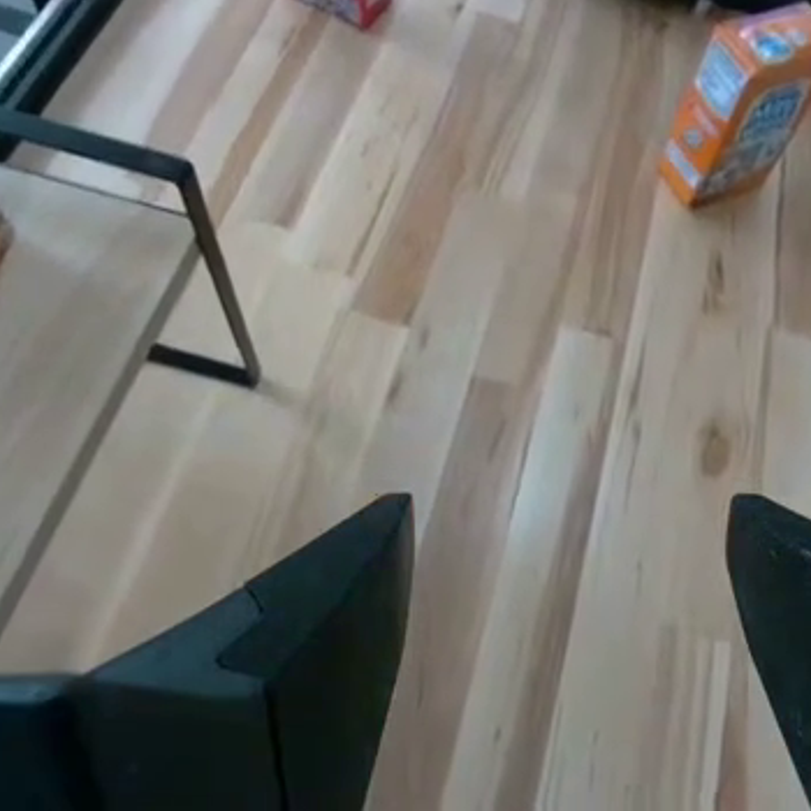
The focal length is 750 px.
Input: What is the vertical displacement of the orange box seen at (777, 49) from the gripper axis in the gripper frame? Answer in millimetres. Roughly is fine.
Output: up 98
Input: How much further along its pointing direction must the tool tip go to reach the level of the orange box seen at (777, 49)? Answer in millimetres. Roughly is fine.
Output: 375
Input: Looking at the image, is the orange box seen at (777, 49) situated on the gripper's left or right?
Output: right
